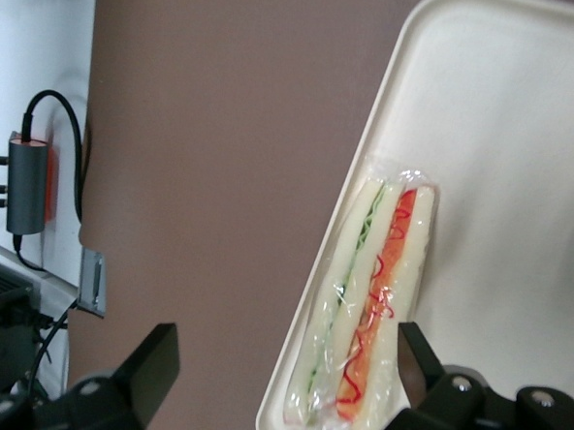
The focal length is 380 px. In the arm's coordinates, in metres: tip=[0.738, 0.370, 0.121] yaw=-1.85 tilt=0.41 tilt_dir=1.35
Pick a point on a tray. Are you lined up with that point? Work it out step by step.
Tray: at (500, 81)
Going straight down, the gripper lands at: (361, 256)
Error right in the image ≈ 0.080 m
Error up in the image ≈ 0.107 m
Image right, in the arm's axes = (cos(yaw), sin(yaw)) = (cos(-1.85), sin(-1.85)) = (-0.276, -0.961)
Image up, in the arm's axes = (-sin(yaw), cos(yaw)) = (0.961, -0.276)
Move = error right × image right + error up × image up = 0.080 × (-0.276, -0.961) + 0.107 × (0.961, -0.276) = (0.081, -0.106) m
Target = tip + move = (0.738, 0.370) + (0.081, -0.106) = (0.819, 0.264) m
Length of the move = √(0.081² + (-0.106)²) = 0.133 m
Lined up (within 0.02 m)? 0.133 ≥ 0.02, so no
